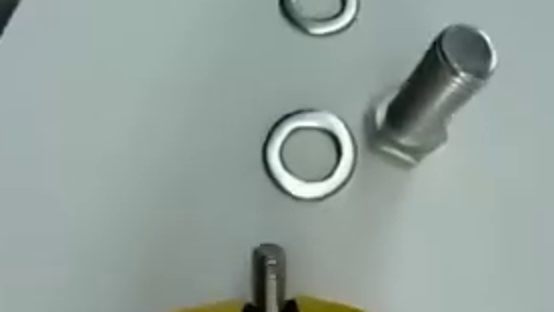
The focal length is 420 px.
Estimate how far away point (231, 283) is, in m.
0.149
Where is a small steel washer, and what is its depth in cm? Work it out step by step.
Position in the image: (323, 123)
Endpoints: (265, 156), (355, 156)
Size in pixels = 355 - 265 = 90 px
True size ~ 3.6 cm
Distance from the camera = focal length * true size / size in pixels = 420 * 3.6 / 90 = 16.8 cm
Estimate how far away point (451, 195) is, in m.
0.158
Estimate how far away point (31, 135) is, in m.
0.172
